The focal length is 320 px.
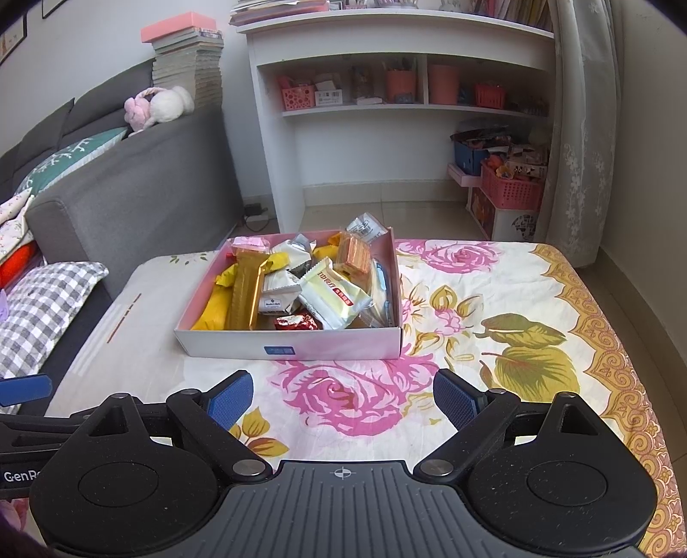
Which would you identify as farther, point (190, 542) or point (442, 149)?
point (442, 149)

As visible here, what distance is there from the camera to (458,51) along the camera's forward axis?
1.965 ft

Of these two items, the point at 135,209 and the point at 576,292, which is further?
the point at 135,209

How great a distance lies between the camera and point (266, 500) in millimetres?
47

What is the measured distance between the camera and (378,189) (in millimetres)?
1298

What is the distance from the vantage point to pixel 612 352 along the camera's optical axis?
292 millimetres

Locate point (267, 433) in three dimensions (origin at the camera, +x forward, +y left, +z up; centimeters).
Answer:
(27.5, 7.2, -12.8)

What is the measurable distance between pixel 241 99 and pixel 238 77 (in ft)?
0.315

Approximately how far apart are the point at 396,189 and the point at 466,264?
3.095 ft

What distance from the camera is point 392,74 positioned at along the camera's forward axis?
0.896 meters

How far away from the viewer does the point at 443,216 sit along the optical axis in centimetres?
121.7

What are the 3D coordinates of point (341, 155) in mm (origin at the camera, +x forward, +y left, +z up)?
(1215, 9, 577)

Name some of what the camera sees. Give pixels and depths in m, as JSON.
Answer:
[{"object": "red foil sweet", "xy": [295, 322], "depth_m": 0.334}, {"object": "wafer pack", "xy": [354, 252], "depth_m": 0.360}]

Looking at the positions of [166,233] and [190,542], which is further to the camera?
[166,233]

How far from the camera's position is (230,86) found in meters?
0.973

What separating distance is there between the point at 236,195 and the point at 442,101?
2.806ft

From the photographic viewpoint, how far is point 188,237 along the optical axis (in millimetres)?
850

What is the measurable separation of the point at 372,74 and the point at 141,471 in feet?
4.007
